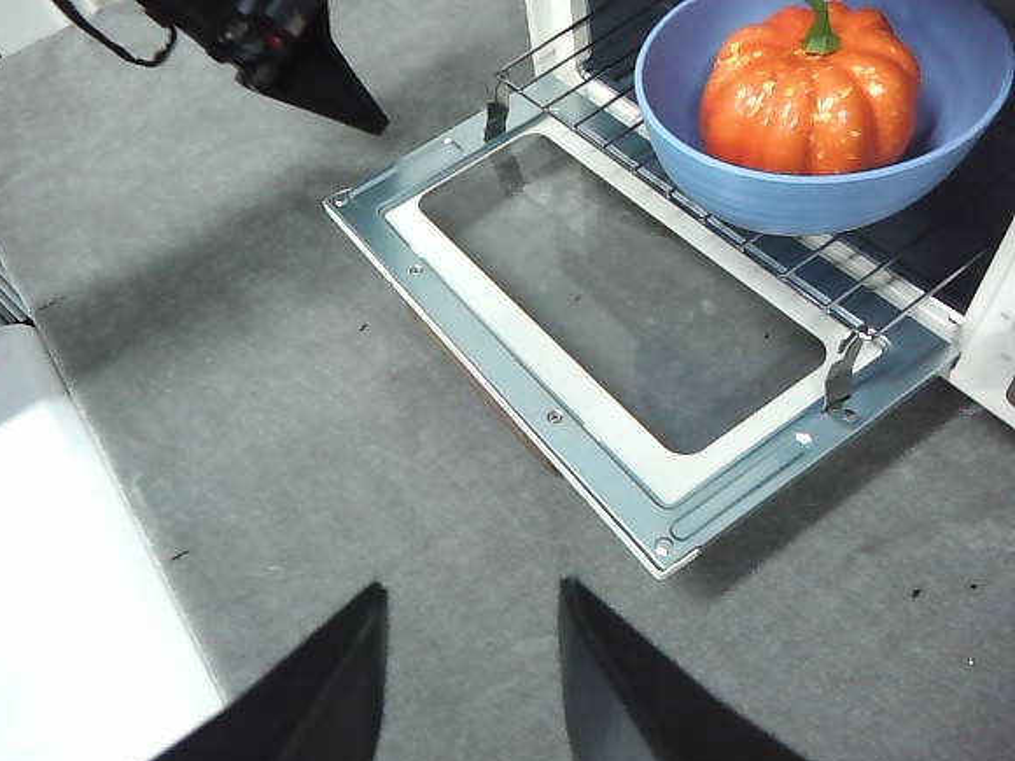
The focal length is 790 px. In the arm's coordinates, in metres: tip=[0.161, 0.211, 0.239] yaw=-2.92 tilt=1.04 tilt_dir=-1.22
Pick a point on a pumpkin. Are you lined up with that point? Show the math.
Pumpkin: at (809, 91)
Spot straight below the gripper: below the picture
Offset right in the picture ≈ 0.112 m
Offset up in the picture ≈ 0.222 m
Picture right, in the arm's axes = (cos(yaw), sin(yaw)) = (cos(-2.92), sin(-2.92)) = (-0.976, -0.220)
Picture up, in the arm's axes = (-sin(yaw), cos(yaw)) = (0.220, -0.976)
Move = offset right * picture right + offset up * picture up = 0.112 * (-0.976, -0.220) + 0.222 * (0.220, -0.976) = (-0.060, -0.241) m
Target = tip + move = (0.161, 0.211) + (-0.060, -0.241) = (0.101, -0.030) m
Length of the move = sqrt((-0.060)^2 + (-0.241)^2) = 0.248 m
Lined up (within 0.02 m)? 0.248 >= 0.02, so no
